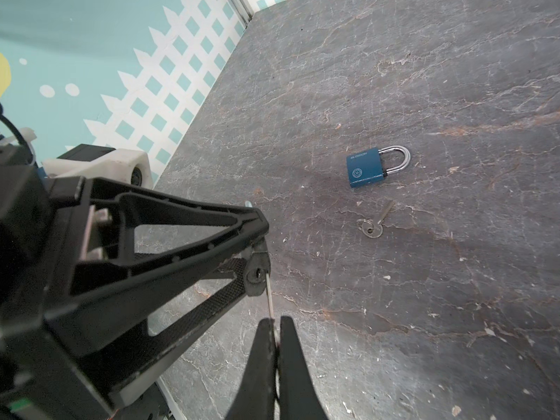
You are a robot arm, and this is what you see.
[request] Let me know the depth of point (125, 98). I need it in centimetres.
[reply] Close to 51.3 cm.
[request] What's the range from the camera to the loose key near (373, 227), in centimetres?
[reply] Close to 23.6 cm.
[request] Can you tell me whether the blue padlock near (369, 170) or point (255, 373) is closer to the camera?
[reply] The closer one is point (255, 373).
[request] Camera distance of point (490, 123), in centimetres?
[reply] Looks like 21.8 cm.
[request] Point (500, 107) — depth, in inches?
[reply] I'd say 8.6 in.
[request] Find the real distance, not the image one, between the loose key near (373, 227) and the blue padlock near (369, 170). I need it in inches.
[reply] Just about 2.2 in.
